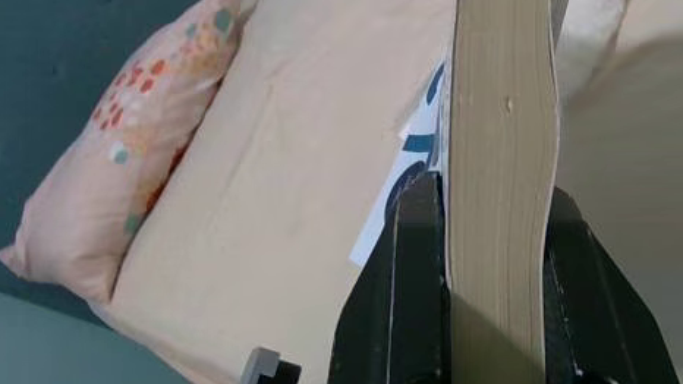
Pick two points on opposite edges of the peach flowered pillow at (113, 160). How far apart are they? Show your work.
Real span ~ 62.0 cm
Edges: (51, 283), (193, 5)
Span in pixels = sqrt((193 - 51)**2 + (283 - 5)**2) = 312 px
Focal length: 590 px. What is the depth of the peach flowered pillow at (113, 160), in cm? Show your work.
Depth = focal length * real span / span in pixels = 590 * 62.0 / 312 = 117.2 cm
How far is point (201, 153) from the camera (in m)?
1.044
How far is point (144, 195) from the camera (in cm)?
113.0
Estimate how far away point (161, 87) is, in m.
1.159
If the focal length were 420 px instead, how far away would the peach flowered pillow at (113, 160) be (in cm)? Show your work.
Depth = focal length * real span / span in pixels = 420 * 62.0 / 312 = 83.5 cm
